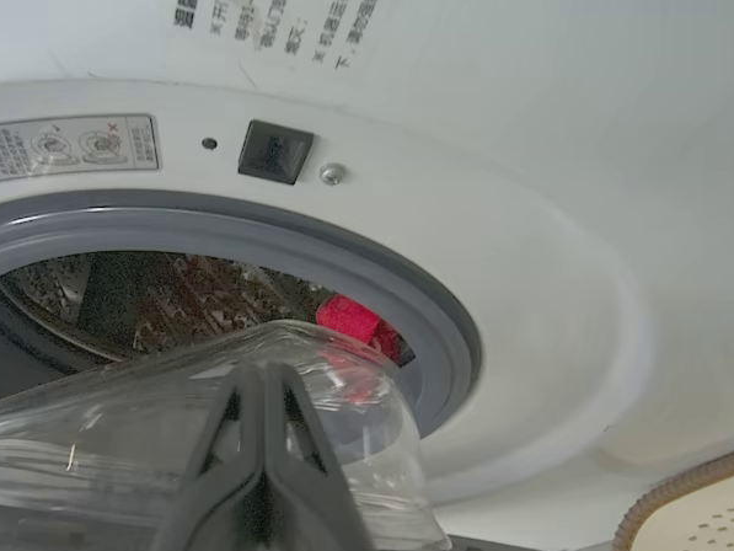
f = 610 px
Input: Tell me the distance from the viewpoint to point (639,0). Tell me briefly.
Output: Depth: 157 mm.
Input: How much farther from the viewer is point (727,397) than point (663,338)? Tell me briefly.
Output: 42 mm more distance.
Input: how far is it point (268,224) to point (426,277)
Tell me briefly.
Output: About 72 mm.
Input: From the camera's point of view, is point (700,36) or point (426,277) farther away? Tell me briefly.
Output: Point (426,277).
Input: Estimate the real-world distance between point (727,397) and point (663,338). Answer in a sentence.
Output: My estimate is 72 mm.
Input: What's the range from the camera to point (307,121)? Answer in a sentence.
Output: The depth is 199 mm.
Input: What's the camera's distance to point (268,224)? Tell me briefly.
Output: Estimated at 232 mm.
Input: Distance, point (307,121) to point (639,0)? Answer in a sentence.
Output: My estimate is 92 mm.
